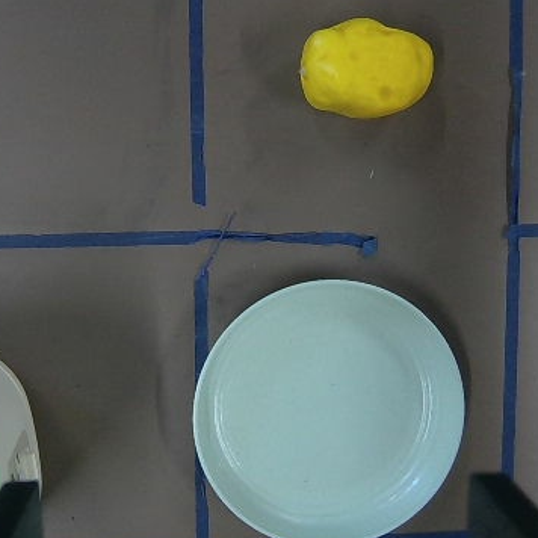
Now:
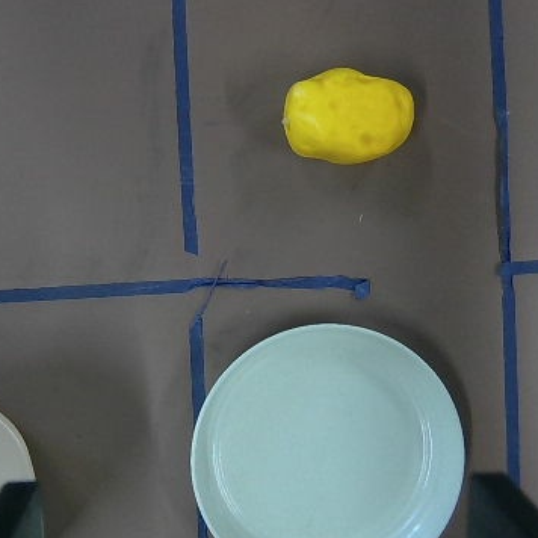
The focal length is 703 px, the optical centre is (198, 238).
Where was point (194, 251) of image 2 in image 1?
[201, 202]
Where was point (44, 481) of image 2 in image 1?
[42, 433]
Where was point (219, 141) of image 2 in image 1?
[232, 90]
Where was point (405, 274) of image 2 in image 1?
[413, 233]
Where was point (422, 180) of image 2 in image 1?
[435, 138]
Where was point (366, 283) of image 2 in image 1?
[374, 240]
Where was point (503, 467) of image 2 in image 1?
[500, 428]
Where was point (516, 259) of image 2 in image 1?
[523, 221]
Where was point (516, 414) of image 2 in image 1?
[514, 376]
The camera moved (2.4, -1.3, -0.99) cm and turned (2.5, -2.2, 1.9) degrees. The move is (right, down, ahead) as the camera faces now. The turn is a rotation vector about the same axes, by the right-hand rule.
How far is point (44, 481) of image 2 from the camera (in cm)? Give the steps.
In image 1: (42, 433)
Lens distortion: small
Without the rotation = (42, 433) rotated by (-2.5, 2.2, -1.9) degrees = (75, 470)
Parallax in x = 75 - 44 = 31 px
Pixels from centre = 75 - 198 = -123 px
Depth = (focal length * move right - pixels from centre * move ahead) / parallax = (703 * 2.4 - (-123) * (-0.99)) / 31 = (1687.2 - 121.77) / 31 = 1565.43 / 31 = 50.5 cm
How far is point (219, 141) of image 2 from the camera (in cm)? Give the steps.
In image 1: (232, 90)
Lens distortion: small
Without the rotation = (232, 90) rotated by (-2.5, 2.2, -1.9) degrees = (254, 120)
Parallax in x = 254 - 219 = 35 px
Pixels from centre = 254 - 198 = 56 px
Depth = (focal length * move right - pixels from centre * move ahead) / parallax = (703 * 2.4 - 56 * (-0.99)) / 35 = (1687.2 - (-55.44)) / 35 = 1742.64 / 35 = 49.8 cm
